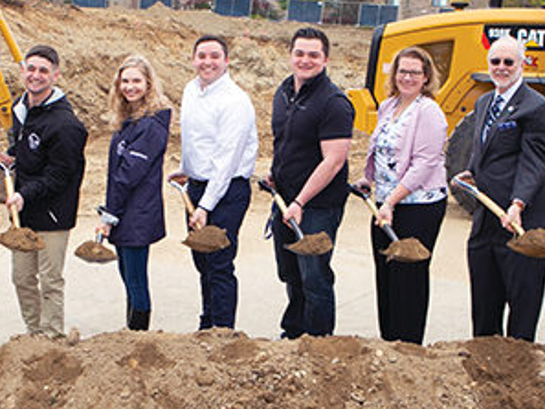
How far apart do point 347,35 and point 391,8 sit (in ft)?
9.95

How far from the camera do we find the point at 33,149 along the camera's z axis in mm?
4365

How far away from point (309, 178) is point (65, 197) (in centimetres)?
139

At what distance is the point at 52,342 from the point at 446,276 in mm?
3928

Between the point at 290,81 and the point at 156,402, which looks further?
the point at 290,81

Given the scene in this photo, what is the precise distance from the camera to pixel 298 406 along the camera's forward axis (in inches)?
136

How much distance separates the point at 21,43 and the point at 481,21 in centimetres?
1086

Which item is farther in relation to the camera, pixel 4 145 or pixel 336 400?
pixel 4 145

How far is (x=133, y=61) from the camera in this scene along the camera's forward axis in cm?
434

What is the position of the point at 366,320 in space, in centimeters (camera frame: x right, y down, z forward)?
(68, 83, 560)

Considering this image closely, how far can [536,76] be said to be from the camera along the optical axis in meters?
8.40

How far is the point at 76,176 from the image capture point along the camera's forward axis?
4.45 metres

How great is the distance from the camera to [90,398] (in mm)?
3529

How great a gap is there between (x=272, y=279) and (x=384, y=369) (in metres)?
3.06

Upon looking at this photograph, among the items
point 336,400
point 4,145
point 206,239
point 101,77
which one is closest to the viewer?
point 336,400

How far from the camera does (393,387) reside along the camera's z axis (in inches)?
138

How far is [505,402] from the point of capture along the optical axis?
350 cm

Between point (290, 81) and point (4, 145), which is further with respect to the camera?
point (4, 145)

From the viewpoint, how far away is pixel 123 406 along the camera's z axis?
3467 millimetres

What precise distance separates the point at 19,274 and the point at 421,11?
30.0 m

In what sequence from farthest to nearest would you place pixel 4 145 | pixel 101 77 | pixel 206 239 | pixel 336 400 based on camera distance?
pixel 101 77 → pixel 4 145 → pixel 206 239 → pixel 336 400

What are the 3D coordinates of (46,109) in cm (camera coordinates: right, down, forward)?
(-127, -54, 438)

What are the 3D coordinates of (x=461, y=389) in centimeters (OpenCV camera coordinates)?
(87, 85, 356)
